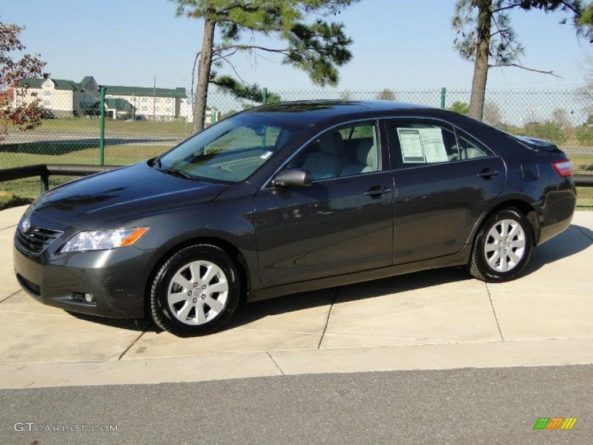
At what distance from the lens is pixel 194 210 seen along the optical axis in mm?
5504

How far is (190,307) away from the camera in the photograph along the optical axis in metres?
5.51

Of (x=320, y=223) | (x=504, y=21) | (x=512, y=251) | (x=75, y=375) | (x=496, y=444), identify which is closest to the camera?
(x=496, y=444)

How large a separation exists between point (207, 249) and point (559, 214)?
3.59 meters

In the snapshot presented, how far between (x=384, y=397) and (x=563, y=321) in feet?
7.16

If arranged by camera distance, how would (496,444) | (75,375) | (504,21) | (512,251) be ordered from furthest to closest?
1. (504,21)
2. (512,251)
3. (75,375)
4. (496,444)

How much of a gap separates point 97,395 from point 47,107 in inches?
549

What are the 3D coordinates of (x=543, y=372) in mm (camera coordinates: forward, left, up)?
(5012, -1607, -978)

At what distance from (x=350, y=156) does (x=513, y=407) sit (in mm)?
2575

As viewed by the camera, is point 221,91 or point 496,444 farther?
point 221,91

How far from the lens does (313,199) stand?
19.4ft

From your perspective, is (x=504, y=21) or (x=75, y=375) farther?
(x=504, y=21)

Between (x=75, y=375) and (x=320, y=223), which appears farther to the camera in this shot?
(x=320, y=223)

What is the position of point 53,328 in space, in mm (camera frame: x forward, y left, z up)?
(5770, 1819, -796)

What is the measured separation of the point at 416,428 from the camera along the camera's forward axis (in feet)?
13.7

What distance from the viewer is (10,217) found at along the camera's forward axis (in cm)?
977

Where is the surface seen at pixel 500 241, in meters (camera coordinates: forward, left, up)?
(6.93, -1.84, -0.17)

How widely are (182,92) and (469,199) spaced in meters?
20.1

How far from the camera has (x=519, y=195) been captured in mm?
6891

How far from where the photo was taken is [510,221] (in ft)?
22.6

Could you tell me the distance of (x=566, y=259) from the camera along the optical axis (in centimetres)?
802

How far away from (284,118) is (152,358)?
2.38 metres

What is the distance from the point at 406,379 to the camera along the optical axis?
4879 millimetres
